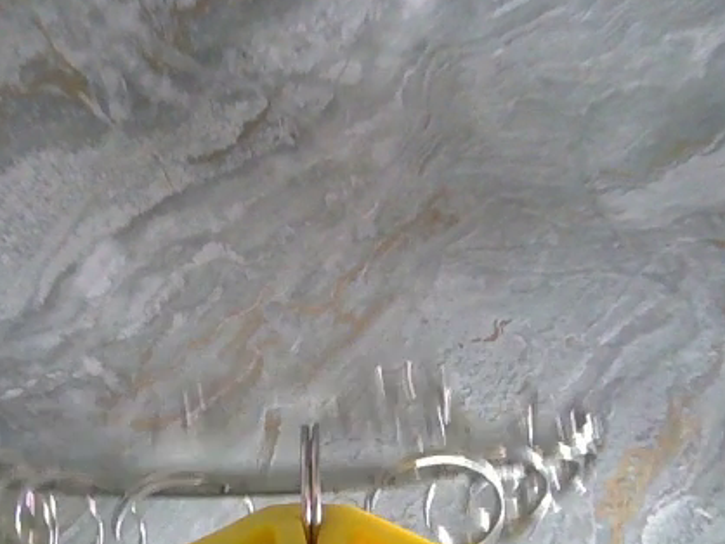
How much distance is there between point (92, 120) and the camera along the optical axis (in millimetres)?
270

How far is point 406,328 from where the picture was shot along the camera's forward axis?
0.820 ft

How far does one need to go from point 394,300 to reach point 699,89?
14.7 centimetres

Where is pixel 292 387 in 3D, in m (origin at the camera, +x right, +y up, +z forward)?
(-0.026, -0.042, 0.243)

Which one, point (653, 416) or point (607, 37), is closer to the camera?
point (653, 416)

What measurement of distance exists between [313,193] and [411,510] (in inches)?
4.79

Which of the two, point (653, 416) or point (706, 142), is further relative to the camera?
point (706, 142)

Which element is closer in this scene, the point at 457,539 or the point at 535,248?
the point at 457,539

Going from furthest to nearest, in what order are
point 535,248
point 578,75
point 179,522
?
point 578,75 > point 535,248 > point 179,522

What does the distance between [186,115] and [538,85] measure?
0.461ft

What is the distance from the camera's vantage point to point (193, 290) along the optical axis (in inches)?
9.88

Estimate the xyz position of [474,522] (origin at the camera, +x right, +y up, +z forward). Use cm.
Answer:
(3.8, -8.5, 23.2)

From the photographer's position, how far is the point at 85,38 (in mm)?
280

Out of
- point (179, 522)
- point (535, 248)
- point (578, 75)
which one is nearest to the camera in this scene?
point (179, 522)

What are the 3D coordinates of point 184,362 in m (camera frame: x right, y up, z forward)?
(-0.065, -0.033, 0.244)

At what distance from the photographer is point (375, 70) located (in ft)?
0.91

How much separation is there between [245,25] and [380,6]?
57 mm

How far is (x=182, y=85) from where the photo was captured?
0.28 m

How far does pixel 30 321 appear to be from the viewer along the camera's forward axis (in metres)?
0.25

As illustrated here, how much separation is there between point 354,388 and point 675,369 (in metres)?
0.11

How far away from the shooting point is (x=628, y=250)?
260 mm

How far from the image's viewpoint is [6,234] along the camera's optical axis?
256 millimetres

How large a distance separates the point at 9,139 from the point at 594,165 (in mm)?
232
